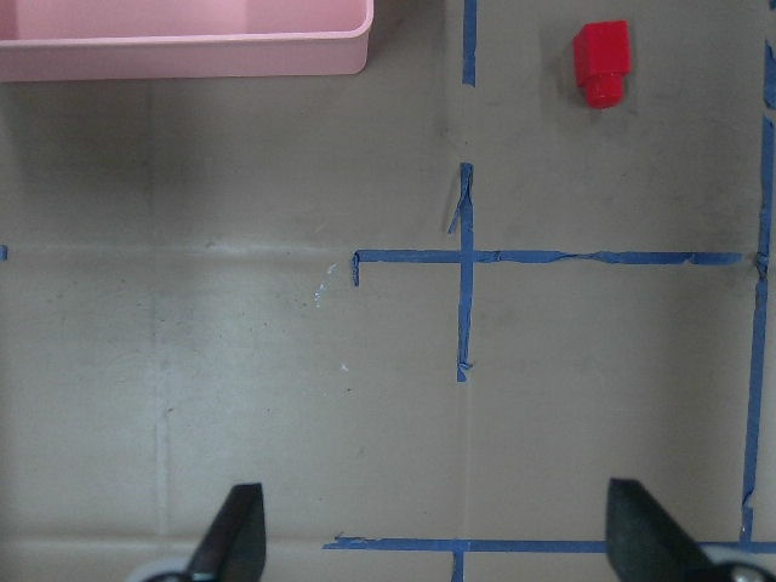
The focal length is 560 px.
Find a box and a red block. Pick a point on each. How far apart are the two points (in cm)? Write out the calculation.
Box: pixel (182, 56), depth ≈ 37.3 cm
Red block: pixel (602, 61), depth ≈ 40.6 cm
Gap in the image plane ≈ 29.1 cm
Depth gap = 40.6 − 37.3 = 3.3 cm
Total distance = √(gap in the image plane² + depth gap²) = √(29.1² + 3.3²) = 29.3 cm
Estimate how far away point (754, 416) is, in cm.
46.0
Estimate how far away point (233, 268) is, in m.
0.452
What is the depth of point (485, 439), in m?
0.464
